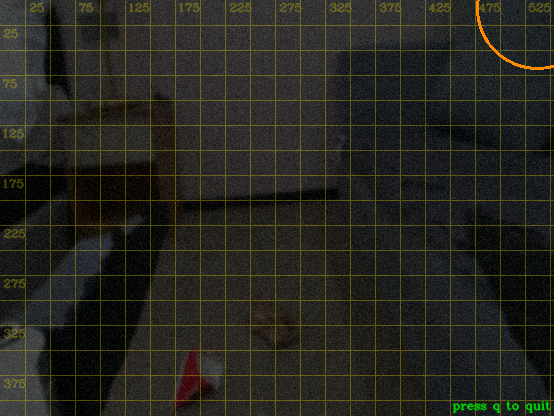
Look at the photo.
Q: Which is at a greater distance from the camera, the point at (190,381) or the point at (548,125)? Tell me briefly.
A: It's the point at (548,125).
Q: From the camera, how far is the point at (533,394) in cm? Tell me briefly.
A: Roughly 37.9 cm.
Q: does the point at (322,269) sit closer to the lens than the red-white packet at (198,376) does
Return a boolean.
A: False
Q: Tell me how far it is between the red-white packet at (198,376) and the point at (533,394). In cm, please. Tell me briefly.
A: 67.1 cm
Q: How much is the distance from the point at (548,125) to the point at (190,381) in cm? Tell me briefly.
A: About 110.9 cm.
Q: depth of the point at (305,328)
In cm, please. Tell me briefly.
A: The depth is 99.4 cm.
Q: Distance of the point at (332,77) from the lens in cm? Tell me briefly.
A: The camera is 175.8 cm from the point at (332,77).
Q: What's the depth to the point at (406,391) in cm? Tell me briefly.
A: Looks like 78.2 cm.
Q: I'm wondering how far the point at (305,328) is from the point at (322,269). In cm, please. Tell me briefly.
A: It's about 29.4 cm.
